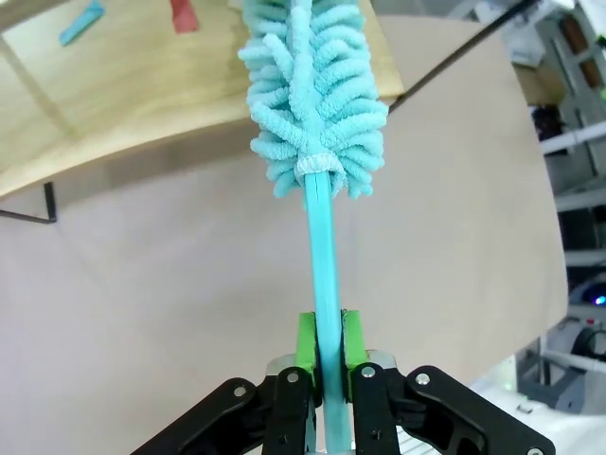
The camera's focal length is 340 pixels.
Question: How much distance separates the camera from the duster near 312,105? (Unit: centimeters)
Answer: Approx. 11.7 cm.

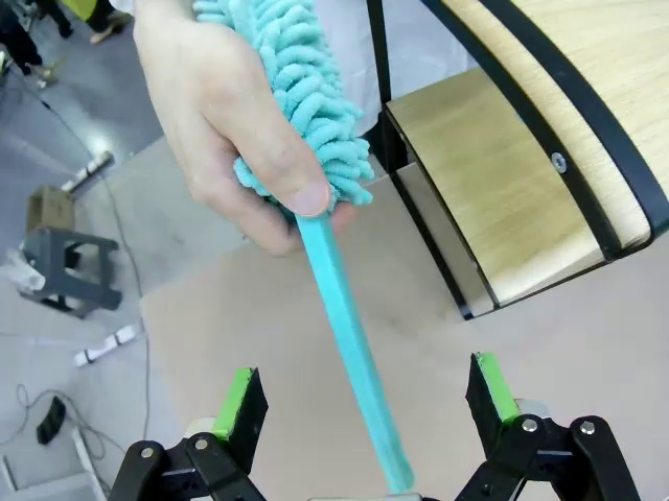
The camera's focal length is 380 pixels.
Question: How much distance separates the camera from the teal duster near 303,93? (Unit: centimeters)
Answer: Approx. 13.5 cm.

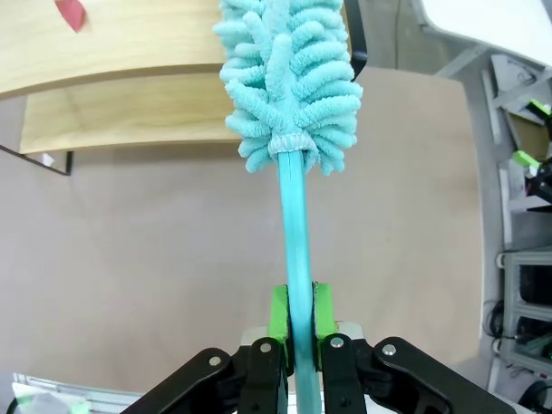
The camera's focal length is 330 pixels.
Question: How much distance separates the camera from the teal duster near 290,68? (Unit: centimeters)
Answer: Approx. 11.9 cm.

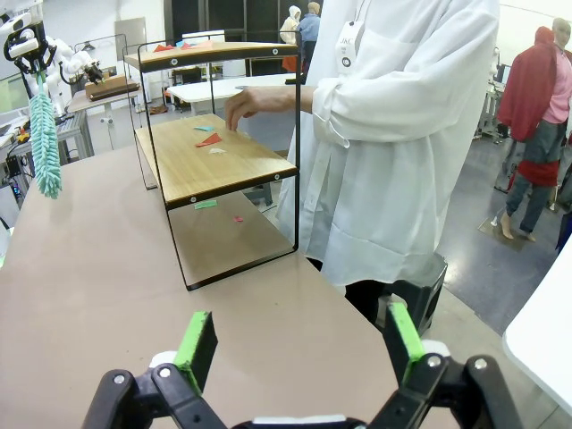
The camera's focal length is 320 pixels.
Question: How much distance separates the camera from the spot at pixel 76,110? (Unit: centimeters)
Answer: Approx. 182.1 cm.

